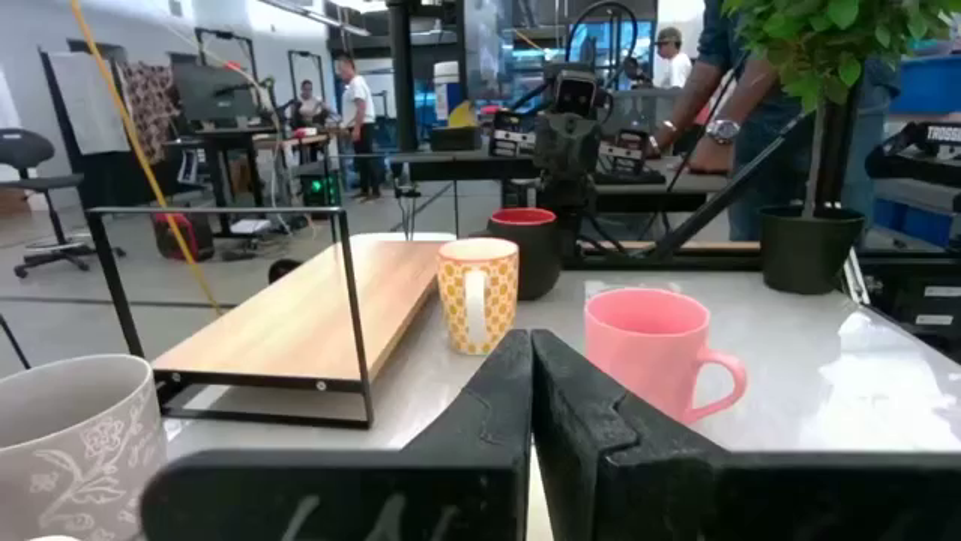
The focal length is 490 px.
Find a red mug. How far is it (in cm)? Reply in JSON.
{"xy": [649, 350], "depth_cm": 32.9}
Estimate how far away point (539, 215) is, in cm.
65.3
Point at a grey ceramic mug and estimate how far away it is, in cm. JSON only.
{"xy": [81, 427], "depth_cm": 26.1}
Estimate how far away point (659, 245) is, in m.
0.76
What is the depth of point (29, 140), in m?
3.22
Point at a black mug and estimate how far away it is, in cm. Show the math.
Location: (526, 226)
Edge pixels: (511, 208), (552, 286)
Span in pixels = sqrt((552 - 511)^2 + (286 - 208)^2) = 88 px
True span: about 11.7 cm
Distance = focal length * true span / span in pixels = 490 * 11.7 / 88 = 65.1 cm
